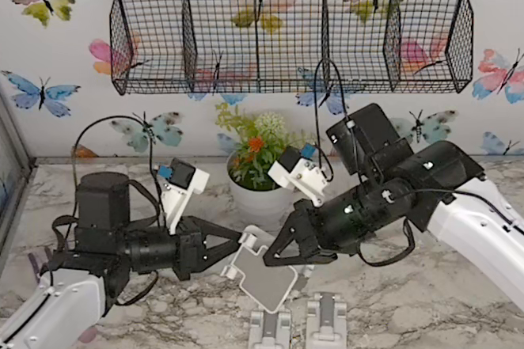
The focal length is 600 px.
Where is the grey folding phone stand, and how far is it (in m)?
(327, 316), 0.980 m
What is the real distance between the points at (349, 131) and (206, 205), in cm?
57.0
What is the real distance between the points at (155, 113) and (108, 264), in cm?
58.7
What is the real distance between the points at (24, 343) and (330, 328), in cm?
54.9
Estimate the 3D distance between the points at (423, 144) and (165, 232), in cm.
69.2
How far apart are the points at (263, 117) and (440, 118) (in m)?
0.384
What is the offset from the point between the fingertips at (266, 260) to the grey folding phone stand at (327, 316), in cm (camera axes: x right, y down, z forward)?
9.5, 10.9, 22.8
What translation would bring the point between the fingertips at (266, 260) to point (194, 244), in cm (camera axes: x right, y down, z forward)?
-9.0, -2.0, -0.3
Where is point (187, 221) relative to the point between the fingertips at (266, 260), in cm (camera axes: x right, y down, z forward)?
-10.5, -5.0, 3.3
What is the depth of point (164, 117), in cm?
119.9
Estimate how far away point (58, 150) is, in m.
1.259
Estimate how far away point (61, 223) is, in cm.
70.3
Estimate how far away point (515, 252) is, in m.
0.530
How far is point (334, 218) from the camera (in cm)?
67.6
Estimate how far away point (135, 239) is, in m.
0.746
